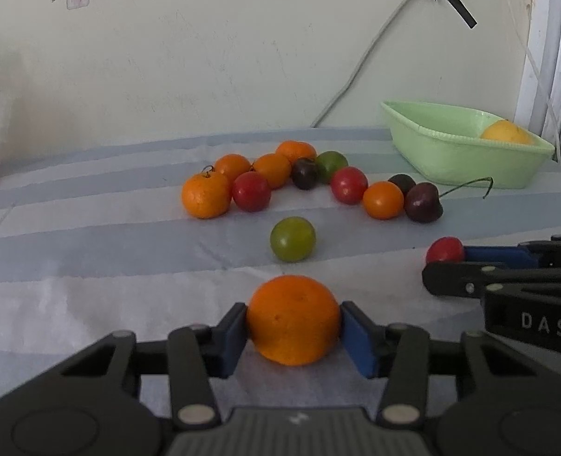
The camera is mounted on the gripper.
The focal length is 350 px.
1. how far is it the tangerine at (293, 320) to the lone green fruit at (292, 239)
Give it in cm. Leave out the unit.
7.4
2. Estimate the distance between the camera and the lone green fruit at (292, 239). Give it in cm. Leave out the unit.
19.8
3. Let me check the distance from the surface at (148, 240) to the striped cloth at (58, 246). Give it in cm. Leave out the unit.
7.5
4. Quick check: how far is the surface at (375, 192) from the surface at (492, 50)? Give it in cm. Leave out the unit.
46.6
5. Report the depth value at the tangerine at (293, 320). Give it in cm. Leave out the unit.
13.1
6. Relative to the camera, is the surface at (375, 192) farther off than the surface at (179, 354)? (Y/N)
Y
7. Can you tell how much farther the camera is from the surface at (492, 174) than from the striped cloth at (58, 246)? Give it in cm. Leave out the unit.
6.9
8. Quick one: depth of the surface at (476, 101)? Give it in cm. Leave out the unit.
51.2
